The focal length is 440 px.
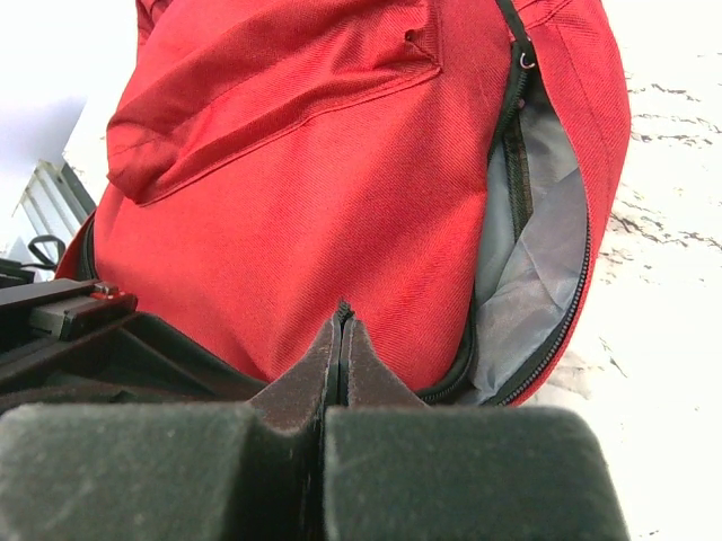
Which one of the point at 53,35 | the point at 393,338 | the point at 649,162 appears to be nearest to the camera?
the point at 393,338

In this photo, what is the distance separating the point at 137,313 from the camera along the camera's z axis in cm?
18.2

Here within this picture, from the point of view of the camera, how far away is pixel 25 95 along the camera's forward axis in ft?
1.791

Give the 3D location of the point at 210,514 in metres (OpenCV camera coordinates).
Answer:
(-0.011, 0.018, 0.032)

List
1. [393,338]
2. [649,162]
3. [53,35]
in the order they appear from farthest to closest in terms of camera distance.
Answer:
[53,35], [649,162], [393,338]

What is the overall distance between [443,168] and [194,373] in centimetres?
14.0

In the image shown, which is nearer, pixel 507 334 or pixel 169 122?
pixel 507 334

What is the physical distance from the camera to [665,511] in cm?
19.3

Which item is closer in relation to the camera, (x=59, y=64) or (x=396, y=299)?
(x=396, y=299)

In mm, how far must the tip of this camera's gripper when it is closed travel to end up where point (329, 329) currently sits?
16

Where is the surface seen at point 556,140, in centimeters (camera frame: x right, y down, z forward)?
(10.7, -7.4, 24.5)

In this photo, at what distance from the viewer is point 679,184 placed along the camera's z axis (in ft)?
0.699

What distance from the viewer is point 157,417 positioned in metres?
0.034

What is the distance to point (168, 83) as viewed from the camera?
0.237 meters

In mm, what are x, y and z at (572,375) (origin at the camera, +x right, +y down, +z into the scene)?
(105, 52, 222)

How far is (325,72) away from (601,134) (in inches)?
5.11

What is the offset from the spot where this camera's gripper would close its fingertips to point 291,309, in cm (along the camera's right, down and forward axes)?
(-2.7, -0.3, 5.5)

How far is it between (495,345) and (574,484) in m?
0.196

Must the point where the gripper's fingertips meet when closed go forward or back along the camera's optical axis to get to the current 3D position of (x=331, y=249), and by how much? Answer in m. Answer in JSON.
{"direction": "forward", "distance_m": 0.053}

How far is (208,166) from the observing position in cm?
23.2

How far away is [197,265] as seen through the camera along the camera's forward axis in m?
0.221

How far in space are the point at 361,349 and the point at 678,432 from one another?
0.171 m

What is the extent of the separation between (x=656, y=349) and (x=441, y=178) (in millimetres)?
129

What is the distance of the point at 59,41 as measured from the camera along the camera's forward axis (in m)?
0.535

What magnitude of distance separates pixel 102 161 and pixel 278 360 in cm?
44.5

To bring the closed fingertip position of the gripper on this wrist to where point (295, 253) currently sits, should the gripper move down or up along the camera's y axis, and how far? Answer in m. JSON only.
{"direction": "up", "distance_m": 0.029}
